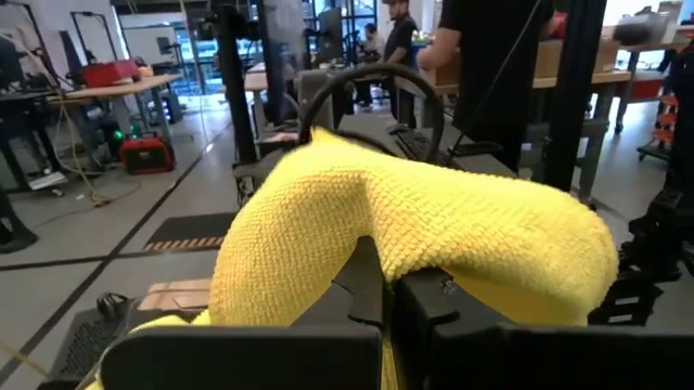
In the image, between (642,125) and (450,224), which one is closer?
(450,224)

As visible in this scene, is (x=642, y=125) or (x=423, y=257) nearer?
(x=423, y=257)

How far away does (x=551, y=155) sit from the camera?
1.715 feet

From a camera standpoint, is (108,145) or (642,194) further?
(108,145)

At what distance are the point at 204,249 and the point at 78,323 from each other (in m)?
1.371

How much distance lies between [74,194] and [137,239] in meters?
1.492

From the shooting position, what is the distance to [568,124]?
499 millimetres

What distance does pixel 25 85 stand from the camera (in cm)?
339.7

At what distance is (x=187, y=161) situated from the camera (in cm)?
410.4

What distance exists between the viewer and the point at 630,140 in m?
3.767

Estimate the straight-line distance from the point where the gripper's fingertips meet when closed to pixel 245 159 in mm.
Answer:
921

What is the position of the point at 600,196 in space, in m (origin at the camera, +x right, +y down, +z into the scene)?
(1.918, -0.016, 2.668)

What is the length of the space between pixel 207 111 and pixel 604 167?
4.963 m

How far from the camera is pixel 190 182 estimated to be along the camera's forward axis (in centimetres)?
349.8

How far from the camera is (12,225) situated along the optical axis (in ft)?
8.504

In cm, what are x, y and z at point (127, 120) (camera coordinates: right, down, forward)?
(-262.7, -92.1, 411.1)

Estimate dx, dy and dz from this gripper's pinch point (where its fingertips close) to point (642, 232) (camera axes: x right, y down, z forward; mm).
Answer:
(535, 44, 538)

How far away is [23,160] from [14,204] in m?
0.482

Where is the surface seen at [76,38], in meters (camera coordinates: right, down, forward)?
(-3.341, -1.959, 4.245)

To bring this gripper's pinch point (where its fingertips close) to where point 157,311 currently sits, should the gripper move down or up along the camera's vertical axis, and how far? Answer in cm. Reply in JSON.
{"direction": "down", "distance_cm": 18.7}

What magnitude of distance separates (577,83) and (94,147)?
4736 mm

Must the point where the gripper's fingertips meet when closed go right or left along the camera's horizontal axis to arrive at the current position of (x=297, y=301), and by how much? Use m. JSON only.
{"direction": "left", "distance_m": 0.026}

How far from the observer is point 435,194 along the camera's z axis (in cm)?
9.8

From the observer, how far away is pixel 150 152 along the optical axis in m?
3.800

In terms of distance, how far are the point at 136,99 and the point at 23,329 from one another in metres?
3.271

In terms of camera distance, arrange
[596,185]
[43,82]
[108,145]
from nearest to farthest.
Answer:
[596,185] < [43,82] < [108,145]

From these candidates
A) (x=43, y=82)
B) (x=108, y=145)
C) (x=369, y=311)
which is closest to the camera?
(x=369, y=311)
